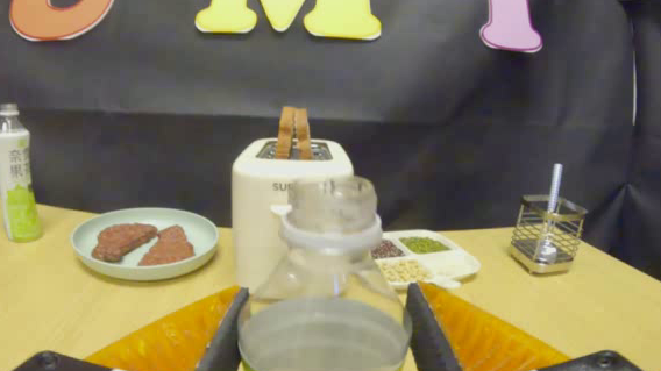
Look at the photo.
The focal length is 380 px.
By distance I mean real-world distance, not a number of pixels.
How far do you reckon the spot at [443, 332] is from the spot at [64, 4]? 811 millimetres
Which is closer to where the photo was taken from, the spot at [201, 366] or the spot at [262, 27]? the spot at [201, 366]
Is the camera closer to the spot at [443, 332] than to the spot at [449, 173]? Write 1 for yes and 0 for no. 1
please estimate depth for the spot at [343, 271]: 109 millimetres
